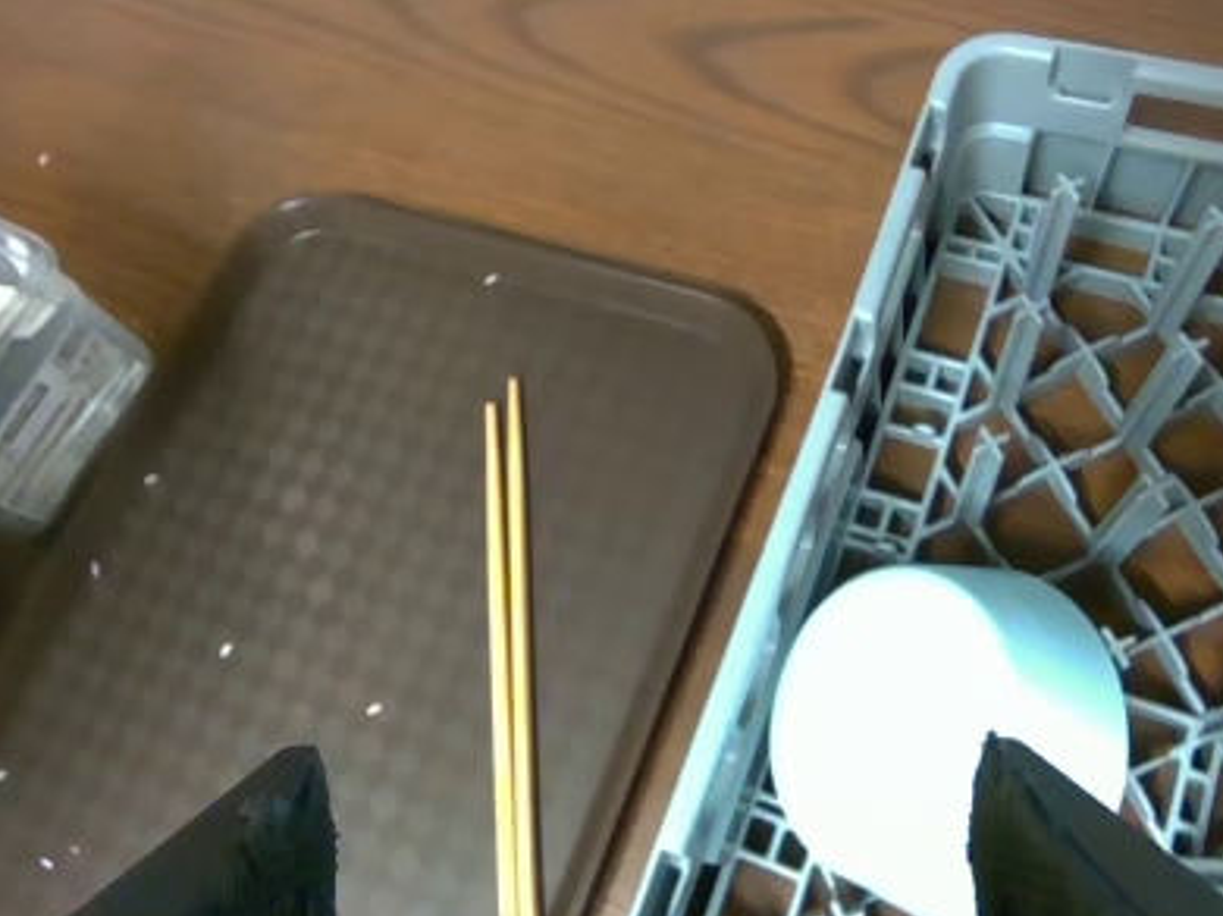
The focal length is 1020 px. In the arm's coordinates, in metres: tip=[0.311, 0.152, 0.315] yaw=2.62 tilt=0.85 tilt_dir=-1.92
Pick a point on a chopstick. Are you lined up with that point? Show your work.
Chopstick: pixel (493, 462)
Where the gripper would land, going straight down: (817, 877)
Offset right in the picture ≈ -0.139 m
Offset up in the picture ≈ 0.176 m
Picture right, in the arm's axes = (cos(yaw), sin(yaw)) = (cos(2.62), sin(2.62)) = (-0.867, 0.498)
Picture up, in the arm's axes = (-sin(yaw), cos(yaw)) = (-0.498, -0.867)
Move = offset right × picture right + offset up × picture up = -0.139 × (-0.867, 0.498) + 0.176 × (-0.498, -0.867) = (0.033, -0.222) m
Goal = tip + move = (0.311, 0.152) + (0.033, -0.222) = (0.344, -0.070) m
Length of the move = √(0.033² + (-0.222)²) = 0.224 m
Lined up (within 0.02 m)? 0.224 ≥ 0.02, so no
